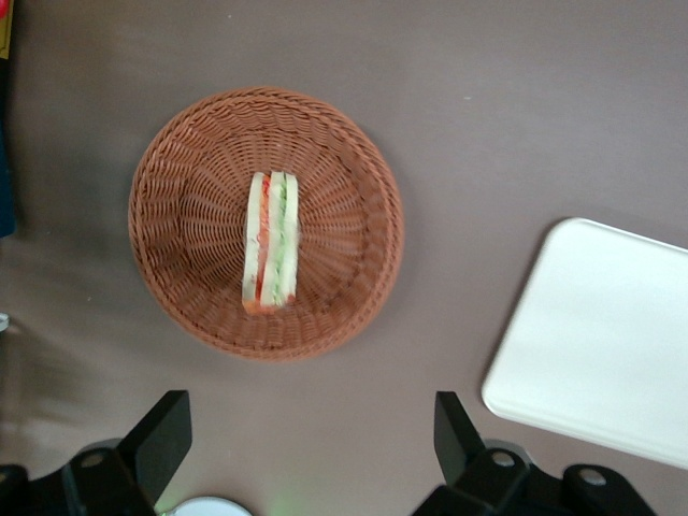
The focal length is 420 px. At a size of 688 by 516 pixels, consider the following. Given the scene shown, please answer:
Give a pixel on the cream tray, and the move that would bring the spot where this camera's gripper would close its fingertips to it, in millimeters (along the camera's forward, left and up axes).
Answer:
(601, 344), offset (343, -323, -47)

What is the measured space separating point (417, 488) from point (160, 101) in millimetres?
592

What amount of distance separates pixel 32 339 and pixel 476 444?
0.62 m

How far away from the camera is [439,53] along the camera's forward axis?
1.438 ft

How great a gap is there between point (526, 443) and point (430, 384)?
15.6cm

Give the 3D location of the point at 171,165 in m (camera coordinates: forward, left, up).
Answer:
(0.451, 0.191, 0.107)

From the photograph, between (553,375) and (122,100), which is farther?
(553,375)

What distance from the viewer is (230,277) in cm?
50.3

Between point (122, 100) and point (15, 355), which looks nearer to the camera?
point (122, 100)

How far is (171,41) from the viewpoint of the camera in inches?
17.59

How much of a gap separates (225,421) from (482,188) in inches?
17.58

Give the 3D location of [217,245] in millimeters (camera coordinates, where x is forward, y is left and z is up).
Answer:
(494, 153, 21)

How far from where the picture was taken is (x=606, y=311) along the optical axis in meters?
0.50

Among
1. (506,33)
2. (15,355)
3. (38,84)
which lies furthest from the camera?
(15,355)

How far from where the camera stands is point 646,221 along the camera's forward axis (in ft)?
1.55

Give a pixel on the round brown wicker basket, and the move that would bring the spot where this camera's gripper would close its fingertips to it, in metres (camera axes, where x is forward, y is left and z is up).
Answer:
(184,172), offset (0.306, 0.172, 0.155)

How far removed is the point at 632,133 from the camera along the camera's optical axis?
44.9cm

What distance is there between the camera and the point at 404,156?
466 mm

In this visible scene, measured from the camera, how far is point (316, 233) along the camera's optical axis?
48.5 cm

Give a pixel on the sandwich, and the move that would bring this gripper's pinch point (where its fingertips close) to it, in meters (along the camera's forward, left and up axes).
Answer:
[271,257], offset (0.239, 0.061, 0.058)
